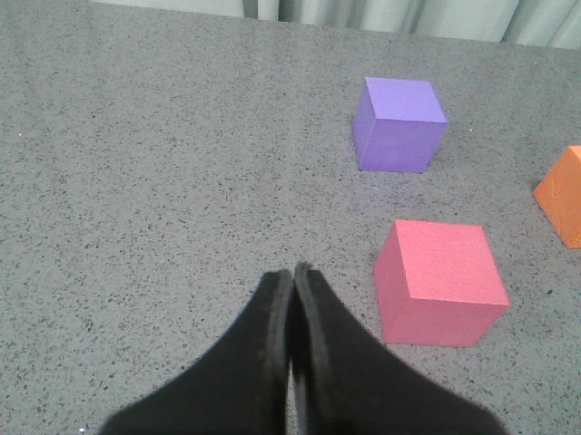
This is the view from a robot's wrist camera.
### Give me the range from the camera to the point at (289, 371).
A. 93 mm
B. 43 mm
C. 200 mm
D. 20 mm
A.

### I'd like the distance from the camera to the point at (459, 341).
A. 139 mm
B. 292 mm
B.

### Find the depth of the point at (7, 149).
A. 737 mm
B. 377 mm
C. 193 mm
D. 1440 mm
B.

### Quick one: the point at (152, 247) nearer the lens than the point at (548, 78)?
A. No
B. Yes
B.

